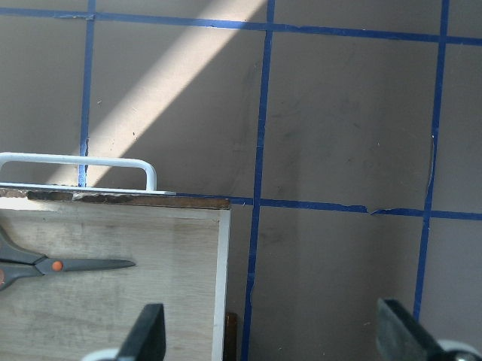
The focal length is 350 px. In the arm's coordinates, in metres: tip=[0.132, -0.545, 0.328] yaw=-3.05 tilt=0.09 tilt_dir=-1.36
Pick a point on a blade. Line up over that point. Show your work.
Blade: pixel (49, 266)
Going straight down, the gripper lands at: (255, 222)
Offset right in the image ≈ -0.218 m
Offset up in the image ≈ -0.028 m
Image right, in the arm's axes = (cos(yaw), sin(yaw)) = (cos(-3.05), sin(-3.05)) = (-0.996, -0.091)
Image up, in the arm's axes = (-sin(yaw), cos(yaw)) = (0.091, -0.996)
Move = offset right · image right + offset up · image up = -0.218 · (-0.996, -0.091) + (-0.028) · (0.091, -0.996) = (0.215, 0.048) m
New position = tip + move = (0.132, -0.545) + (0.215, 0.048) = (0.347, -0.497) m
Distance to move = √(0.215² + 0.048²) = 0.220 m
Lined up to begin with (within 0.02 m)? 0.220 ≥ 0.02, so no
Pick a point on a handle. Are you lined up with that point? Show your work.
Handle: pixel (5, 157)
Going straight down, the gripper lands at: (255, 222)
Offset right in the image ≈ -0.261 m
Offset up in the image ≈ 0.087 m
Image right, in the arm's axes = (cos(yaw), sin(yaw)) = (cos(-3.05), sin(-3.05)) = (-0.996, -0.091)
Image up, in the arm's axes = (-sin(yaw), cos(yaw)) = (0.091, -0.996)
Move = offset right · image right + offset up · image up = -0.261 · (-0.996, -0.091) + 0.087 · (0.091, -0.996) = (0.268, -0.063) m
New position = tip + move = (0.132, -0.545) + (0.268, -0.063) = (0.400, -0.608) m
Distance to move = √(0.268² + (-0.063)²) = 0.275 m
Lined up (within 0.02 m)? 0.275 ≥ 0.02, so no
